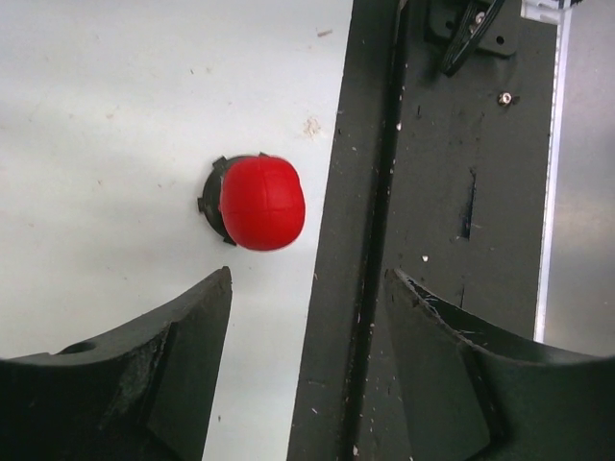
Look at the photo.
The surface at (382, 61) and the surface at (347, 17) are 4.1 centimetres apart.
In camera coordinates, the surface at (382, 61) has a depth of 27.5 centimetres.
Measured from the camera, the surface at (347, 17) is 25.4 centimetres away.
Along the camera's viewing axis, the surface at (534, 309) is 26.1 centimetres out.
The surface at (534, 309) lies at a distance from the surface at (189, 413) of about 24.8 centimetres.
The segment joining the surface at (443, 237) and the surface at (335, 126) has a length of 10.6 centimetres.
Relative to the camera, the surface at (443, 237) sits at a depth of 25.3 centimetres.
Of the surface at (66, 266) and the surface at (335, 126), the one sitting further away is the surface at (335, 126).
